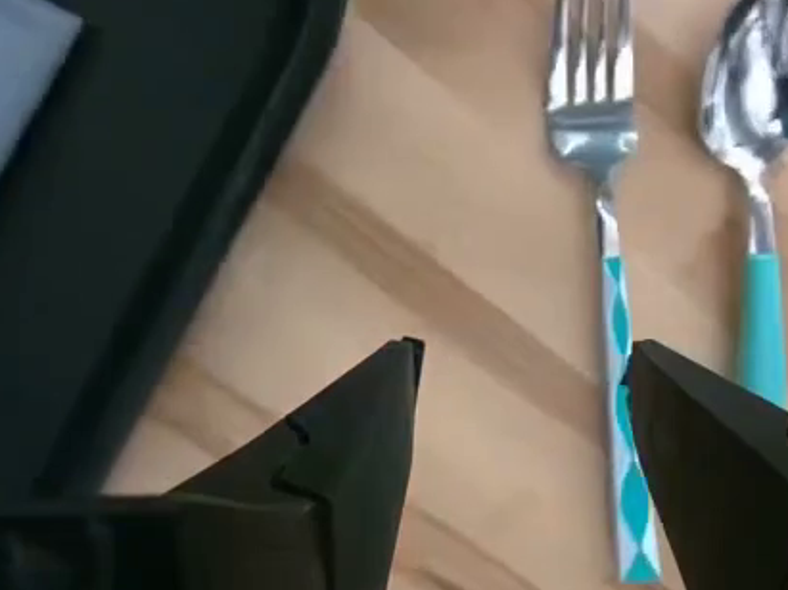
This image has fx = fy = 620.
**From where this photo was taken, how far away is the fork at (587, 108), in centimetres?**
From the viewpoint of this photo, the fork at (587, 108) is 20.0 cm away.

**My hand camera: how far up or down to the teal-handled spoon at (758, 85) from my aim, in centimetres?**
To bring the jaws onto the teal-handled spoon at (758, 85) vertically in the wrist view, the gripper should travel 4.2 cm up.

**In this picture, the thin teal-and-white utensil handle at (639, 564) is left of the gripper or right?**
In the photo, the thin teal-and-white utensil handle at (639, 564) is found to the right of the gripper.

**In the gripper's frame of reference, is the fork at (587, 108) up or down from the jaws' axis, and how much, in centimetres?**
The TCP, moving up or down in the tool frame to center on the fork at (587, 108), needs to go 3.4 cm up.

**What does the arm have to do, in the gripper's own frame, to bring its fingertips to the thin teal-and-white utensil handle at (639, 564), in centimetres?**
The TCP reaches the thin teal-and-white utensil handle at (639, 564) after a tool-frame translation of 4.8 cm right, 12.6 cm down and 7.9 cm forward.

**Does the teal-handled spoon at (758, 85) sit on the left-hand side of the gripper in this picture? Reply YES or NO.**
NO.

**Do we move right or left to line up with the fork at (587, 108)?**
The fork at (587, 108) is positioned to the gripper's right.

